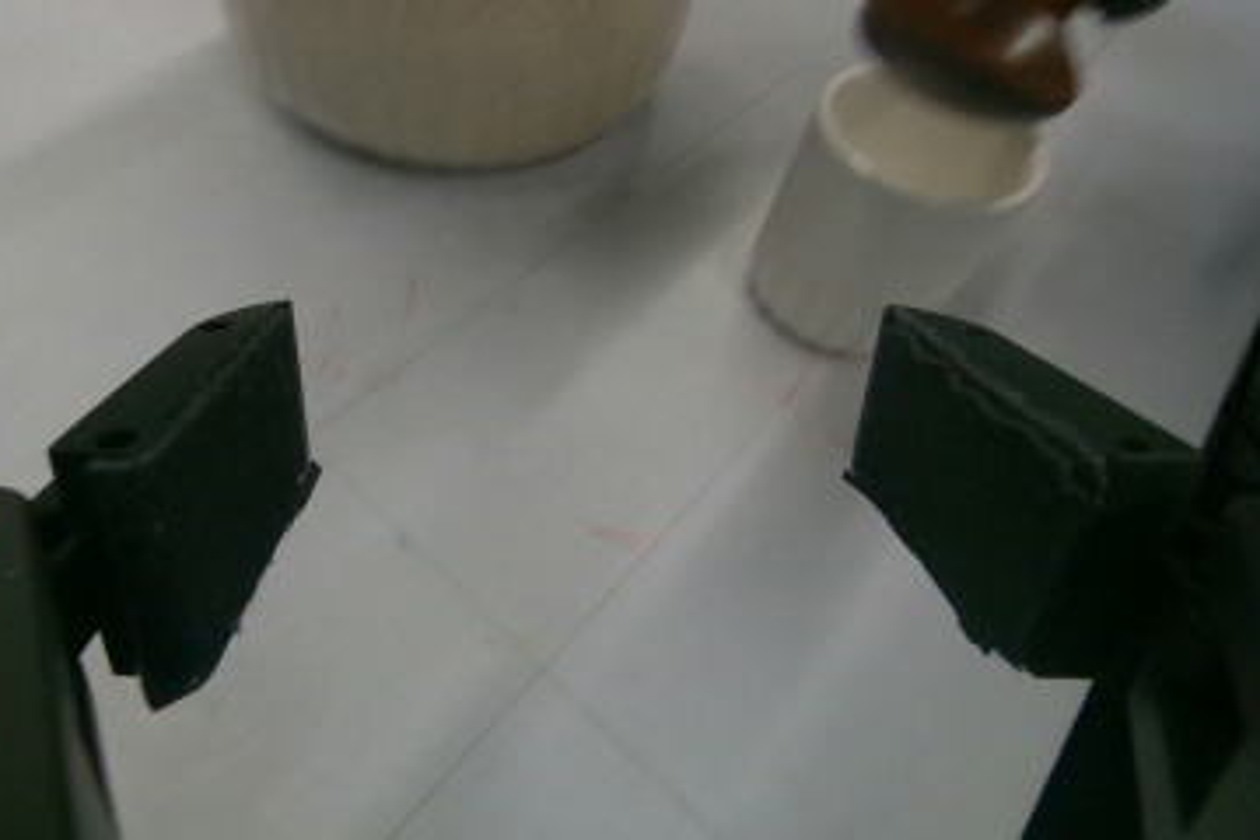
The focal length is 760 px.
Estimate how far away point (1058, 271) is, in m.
0.284
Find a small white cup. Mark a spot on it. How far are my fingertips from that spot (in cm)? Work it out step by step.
Where the fingertips would meet: at (565, 387), depth ≈ 10.8 cm
Small white cup: at (880, 229), depth ≈ 20.3 cm
Forward = object depth − fingertip depth = 20.3 − 10.8 = 9.5 cm
Right of the fingertips ≈ 8.8 cm
Down from the fingertips ≈ -4.7 cm
Straight-line distance = √(forward² + right² + down²) = √(9.5² + 8.8² + (-4.7)²) = 13.8 cm
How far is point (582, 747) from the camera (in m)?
0.181
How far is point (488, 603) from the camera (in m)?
0.197
